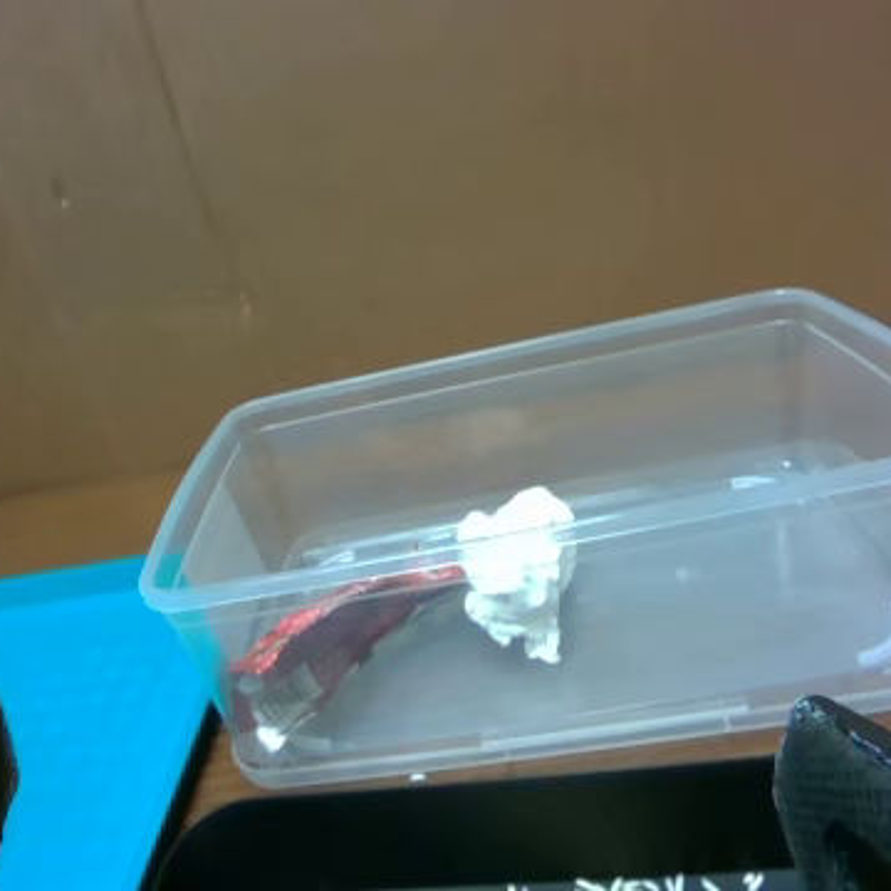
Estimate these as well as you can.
<question>Give me the side offset to the tissue @ (516,560), measured from the fingertips. (Unit: cm) Tell me briefly.</question>
<answer>For the tissue @ (516,560): 4.2 cm right.</answer>
<question>How far away along the pointing direction is the tissue @ (516,560) from the gripper fingertips? (Unit: cm) Tell me briefly.</question>
<answer>About 16.3 cm, forward only.</answer>
